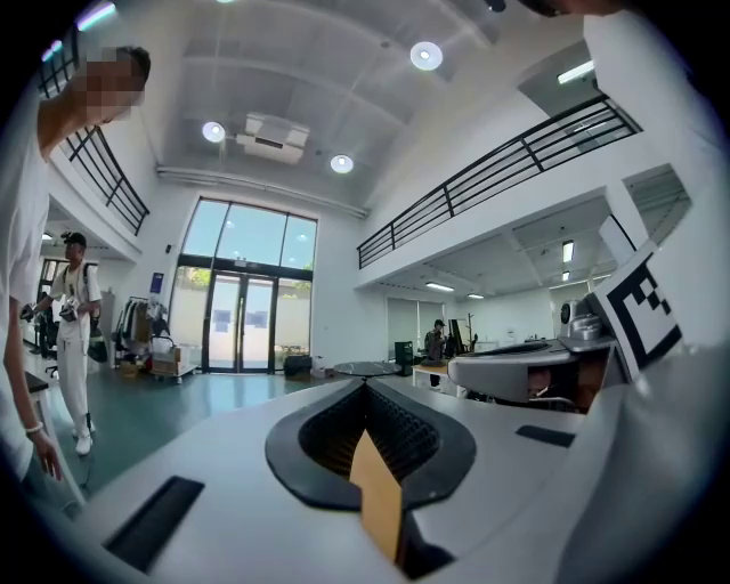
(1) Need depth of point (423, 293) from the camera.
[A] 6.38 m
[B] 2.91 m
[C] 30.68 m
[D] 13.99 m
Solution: [A] 6.38 m
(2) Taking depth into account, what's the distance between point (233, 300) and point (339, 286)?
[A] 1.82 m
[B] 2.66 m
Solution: [B] 2.66 m
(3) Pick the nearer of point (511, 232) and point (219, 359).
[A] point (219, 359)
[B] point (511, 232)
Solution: [B] point (511, 232)
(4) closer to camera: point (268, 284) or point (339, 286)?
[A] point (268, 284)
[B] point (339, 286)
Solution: [A] point (268, 284)
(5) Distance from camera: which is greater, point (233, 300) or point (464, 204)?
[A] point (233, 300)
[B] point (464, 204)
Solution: [A] point (233, 300)
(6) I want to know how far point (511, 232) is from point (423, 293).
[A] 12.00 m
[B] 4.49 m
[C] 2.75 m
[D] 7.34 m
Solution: [B] 4.49 m
